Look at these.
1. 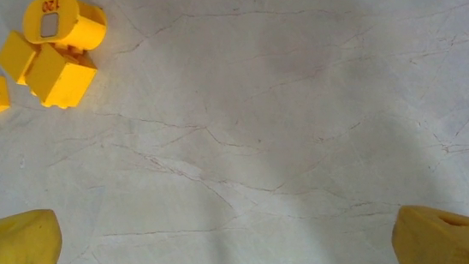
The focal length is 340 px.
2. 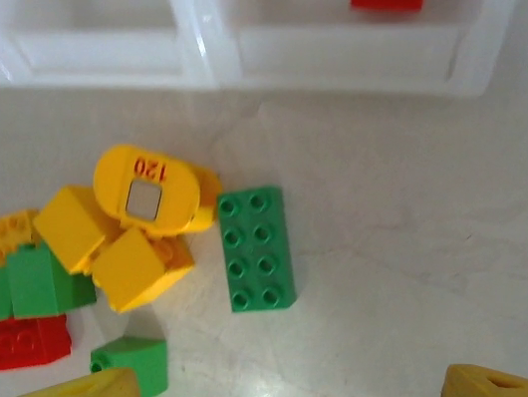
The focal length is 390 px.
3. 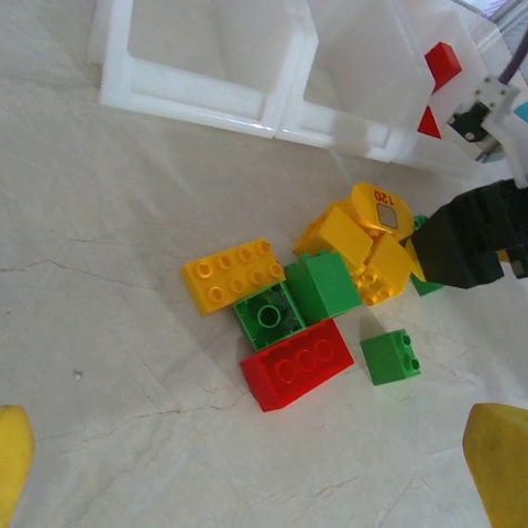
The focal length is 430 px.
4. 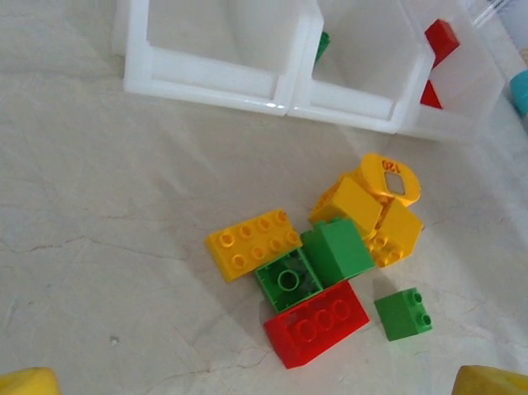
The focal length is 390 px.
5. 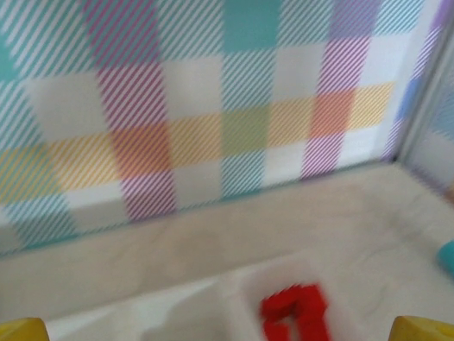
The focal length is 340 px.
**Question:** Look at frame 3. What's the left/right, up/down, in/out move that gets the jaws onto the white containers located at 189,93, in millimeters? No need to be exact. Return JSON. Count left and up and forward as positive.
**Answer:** {"left_mm": 33, "up_mm": 51, "forward_mm": 215}

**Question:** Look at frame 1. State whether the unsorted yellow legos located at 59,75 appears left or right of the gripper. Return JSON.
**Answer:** {"estimate": "left"}

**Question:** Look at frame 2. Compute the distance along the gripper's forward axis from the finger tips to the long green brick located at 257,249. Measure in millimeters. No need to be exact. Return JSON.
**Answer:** {"estimate_mm": 109}

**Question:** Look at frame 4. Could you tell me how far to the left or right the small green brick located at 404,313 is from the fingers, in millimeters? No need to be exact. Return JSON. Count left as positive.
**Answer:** {"left_mm": -108}

